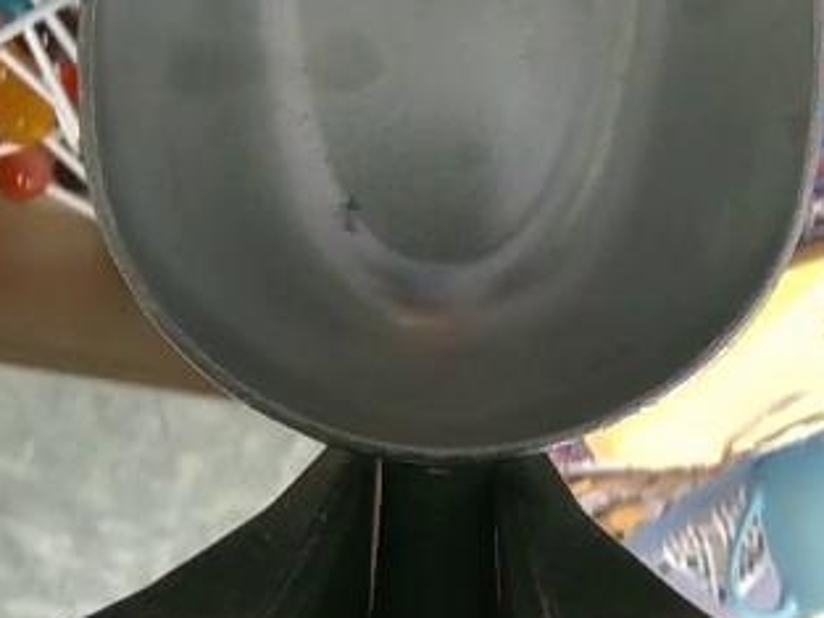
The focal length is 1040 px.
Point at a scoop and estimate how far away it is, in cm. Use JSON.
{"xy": [451, 53], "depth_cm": 11.9}
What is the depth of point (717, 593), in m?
0.81
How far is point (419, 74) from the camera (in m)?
0.12
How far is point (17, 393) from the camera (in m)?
0.38
